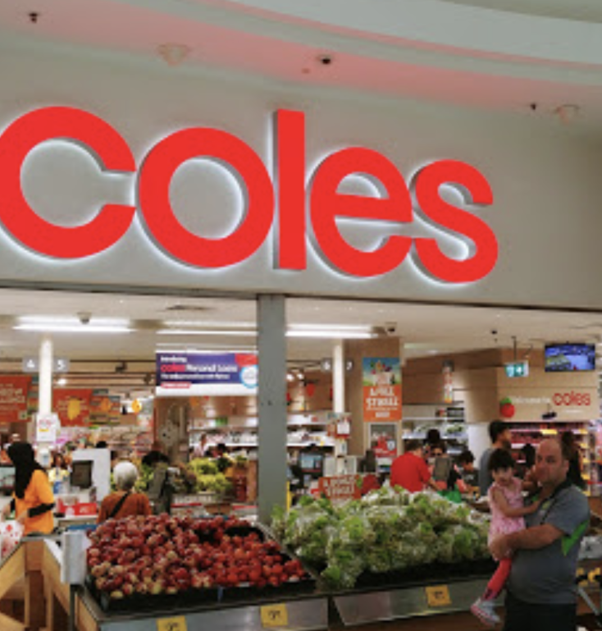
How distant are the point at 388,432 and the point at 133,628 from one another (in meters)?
10.4

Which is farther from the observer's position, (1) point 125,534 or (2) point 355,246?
(2) point 355,246

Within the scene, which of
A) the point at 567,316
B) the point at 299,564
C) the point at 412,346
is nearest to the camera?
the point at 299,564

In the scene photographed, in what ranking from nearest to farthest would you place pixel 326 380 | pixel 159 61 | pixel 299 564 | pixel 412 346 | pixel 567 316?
pixel 299 564 < pixel 159 61 < pixel 567 316 < pixel 412 346 < pixel 326 380

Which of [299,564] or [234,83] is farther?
[234,83]

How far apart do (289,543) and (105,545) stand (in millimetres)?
1144

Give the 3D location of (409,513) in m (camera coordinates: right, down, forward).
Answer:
(0.70, 1.27, 6.25)

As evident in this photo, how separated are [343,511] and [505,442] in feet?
10.7

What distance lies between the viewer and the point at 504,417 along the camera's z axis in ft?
62.0

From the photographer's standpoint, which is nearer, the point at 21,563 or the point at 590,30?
the point at 21,563

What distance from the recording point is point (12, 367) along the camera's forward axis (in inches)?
867

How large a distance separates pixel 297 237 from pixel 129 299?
6.41ft

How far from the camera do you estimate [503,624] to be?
5705 millimetres

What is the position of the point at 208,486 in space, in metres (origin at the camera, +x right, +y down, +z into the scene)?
(-1.13, 2.09, 11.86)

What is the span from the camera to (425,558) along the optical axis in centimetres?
591

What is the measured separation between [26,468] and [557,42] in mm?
5409

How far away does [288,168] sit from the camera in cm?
718

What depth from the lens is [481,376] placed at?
19.5 m

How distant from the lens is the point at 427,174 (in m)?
7.81

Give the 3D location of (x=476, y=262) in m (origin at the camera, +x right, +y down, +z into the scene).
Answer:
(1.44, -0.44, 7.96)

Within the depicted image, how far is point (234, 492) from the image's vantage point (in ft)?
40.2

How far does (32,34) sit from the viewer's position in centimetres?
635

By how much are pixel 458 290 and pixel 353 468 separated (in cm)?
531
